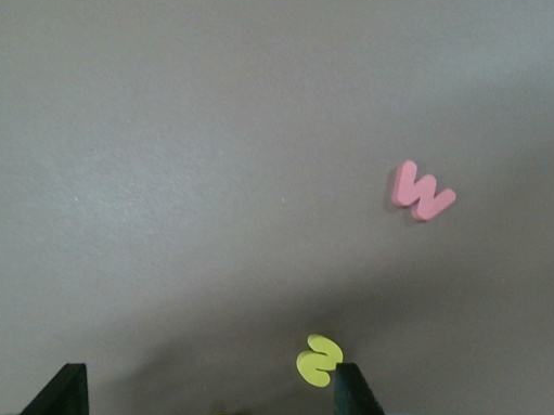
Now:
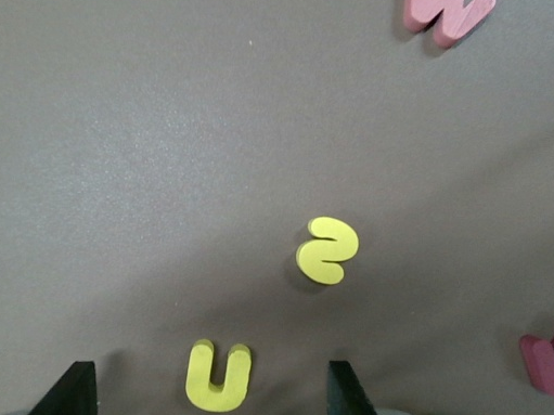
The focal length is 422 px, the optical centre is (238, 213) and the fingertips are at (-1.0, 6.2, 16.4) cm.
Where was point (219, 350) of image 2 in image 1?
out of view
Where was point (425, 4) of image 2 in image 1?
[408, 192]
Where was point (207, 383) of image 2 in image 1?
out of view
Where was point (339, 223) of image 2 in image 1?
[331, 342]
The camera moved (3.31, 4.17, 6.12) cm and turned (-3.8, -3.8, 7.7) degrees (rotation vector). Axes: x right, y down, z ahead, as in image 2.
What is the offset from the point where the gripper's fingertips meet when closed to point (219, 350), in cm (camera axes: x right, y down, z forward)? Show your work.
In image 1: out of view, so can't triangulate
Estimated depth ≈ 16.4 cm
Right of the camera = (x − centre x) × depth ÷ focal length = (219 − 238) × 16.4 ÷ 422 = -0.7 cm
Down from the camera = (y − centre y) × depth ÷ focal length = (350 − 213) × 16.4 ÷ 422 = 5.3 cm
Offset = (right, down, depth) − fingertips = (-0.7, 5.3, 16.4) − (-1.0, 6.2, 16.4) = (0.3, -0.9, 0.0) cm
Between the fingers? yes
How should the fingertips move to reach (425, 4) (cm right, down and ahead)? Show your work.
In image 1: (408, 192)
Lens distortion: small
Corrected for the turn = (408, 192) rotated by (3.8, 3.8, -7.7) degrees = (436, 137)
Parallax in y = 137 − 4 = 133 px
Pixels from centre = 137 − 213 = -76 px
Depth = (focal length × move down − pixels from centre × move ahead) ÷ parallax = (422 × 4.17 − (-76) × 6.12) ÷ 133 = (1759.74 − (-465.12)) ÷ 133 = 2224.86 ÷ 133 = 16.7 cm
Right of the camera ≈ 7.5 cm
Down from the camera ≈ -8.4 cm
Offset = (right, down, depth) − fingertips = (7.5, -8.4, 16.7) − (-1.0, 6.2, 16.4) = (8.5, -14.6, 0.3) cm
Between the fingers? no
